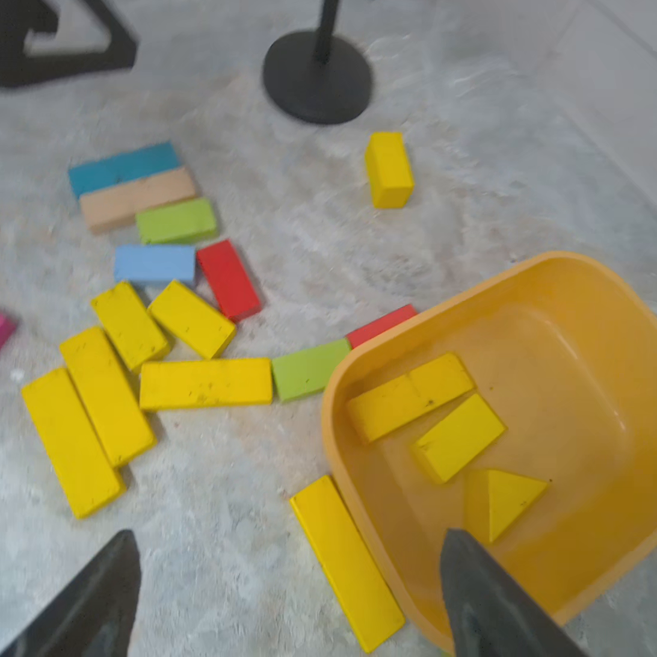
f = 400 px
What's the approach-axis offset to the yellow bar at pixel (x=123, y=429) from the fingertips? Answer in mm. 147 mm
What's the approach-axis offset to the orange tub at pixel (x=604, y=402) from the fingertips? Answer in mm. 192 mm
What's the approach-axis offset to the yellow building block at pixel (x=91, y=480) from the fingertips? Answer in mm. 123 mm
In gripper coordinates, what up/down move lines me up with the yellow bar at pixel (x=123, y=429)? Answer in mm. 96 mm down
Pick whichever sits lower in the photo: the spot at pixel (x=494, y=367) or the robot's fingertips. the robot's fingertips
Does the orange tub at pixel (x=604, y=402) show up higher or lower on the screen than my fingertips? higher
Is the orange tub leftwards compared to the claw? nope
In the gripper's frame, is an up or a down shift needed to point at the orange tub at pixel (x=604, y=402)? down
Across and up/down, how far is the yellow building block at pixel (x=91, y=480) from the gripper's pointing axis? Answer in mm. 127 mm left; 113 mm down
